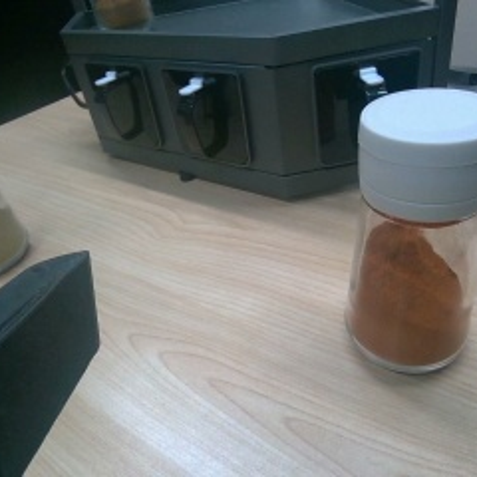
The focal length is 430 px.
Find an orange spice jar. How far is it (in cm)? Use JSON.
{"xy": [420, 247], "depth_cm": 17.9}
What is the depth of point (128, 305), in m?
0.294
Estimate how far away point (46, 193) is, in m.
0.447
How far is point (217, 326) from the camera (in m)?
0.268
